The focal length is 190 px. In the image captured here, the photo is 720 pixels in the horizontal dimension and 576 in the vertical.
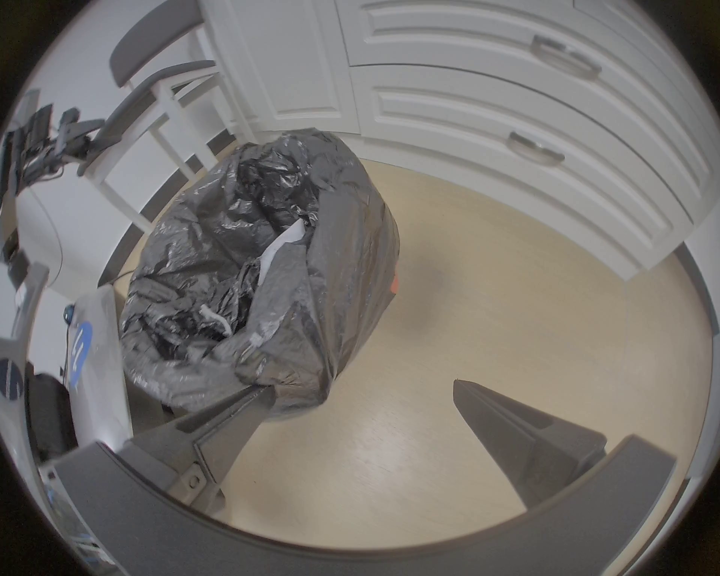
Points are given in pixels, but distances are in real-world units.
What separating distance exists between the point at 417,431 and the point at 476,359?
139mm

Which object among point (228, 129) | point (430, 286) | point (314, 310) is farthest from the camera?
point (228, 129)

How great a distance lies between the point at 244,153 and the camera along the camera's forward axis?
0.165m

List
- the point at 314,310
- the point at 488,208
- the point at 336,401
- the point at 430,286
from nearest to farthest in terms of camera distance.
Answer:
the point at 314,310
the point at 336,401
the point at 430,286
the point at 488,208

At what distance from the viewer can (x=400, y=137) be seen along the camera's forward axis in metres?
0.381

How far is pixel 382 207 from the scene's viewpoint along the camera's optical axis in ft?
0.386

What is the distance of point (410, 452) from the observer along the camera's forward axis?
223mm

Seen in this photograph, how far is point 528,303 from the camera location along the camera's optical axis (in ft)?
0.913

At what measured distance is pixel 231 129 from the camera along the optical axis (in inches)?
25.86

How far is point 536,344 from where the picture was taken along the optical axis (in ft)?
0.817

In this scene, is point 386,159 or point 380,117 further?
point 386,159

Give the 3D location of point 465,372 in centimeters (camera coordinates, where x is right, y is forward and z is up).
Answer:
(16.0, 25.7, -12.7)

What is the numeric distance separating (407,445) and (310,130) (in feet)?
1.295

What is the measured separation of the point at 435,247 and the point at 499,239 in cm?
14.3

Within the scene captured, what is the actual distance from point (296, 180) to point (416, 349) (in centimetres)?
27.3

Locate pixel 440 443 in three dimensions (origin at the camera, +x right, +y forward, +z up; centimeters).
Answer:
(11.6, 22.2, -22.2)

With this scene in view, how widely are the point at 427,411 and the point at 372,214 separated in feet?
0.903

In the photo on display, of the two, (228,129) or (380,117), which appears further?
(228,129)

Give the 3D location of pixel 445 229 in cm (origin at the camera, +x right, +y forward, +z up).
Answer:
(17.6, 36.8, 12.0)

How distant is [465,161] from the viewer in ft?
1.137

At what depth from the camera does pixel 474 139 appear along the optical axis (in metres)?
0.291

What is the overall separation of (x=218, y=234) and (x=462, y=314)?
0.362m

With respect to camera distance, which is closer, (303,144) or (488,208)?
(303,144)
